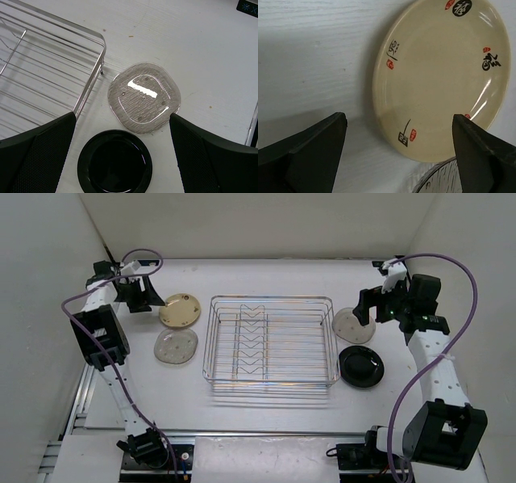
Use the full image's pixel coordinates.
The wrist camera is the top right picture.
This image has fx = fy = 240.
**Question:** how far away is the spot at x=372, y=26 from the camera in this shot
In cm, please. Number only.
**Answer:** 17.7

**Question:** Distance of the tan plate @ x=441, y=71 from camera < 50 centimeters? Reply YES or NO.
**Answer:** YES.

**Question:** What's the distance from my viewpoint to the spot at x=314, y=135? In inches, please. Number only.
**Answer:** 4.2

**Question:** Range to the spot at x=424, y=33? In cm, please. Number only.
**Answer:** 19.8

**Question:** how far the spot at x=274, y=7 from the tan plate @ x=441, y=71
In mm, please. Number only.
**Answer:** 140

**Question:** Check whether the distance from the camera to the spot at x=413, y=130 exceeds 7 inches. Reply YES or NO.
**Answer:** YES.

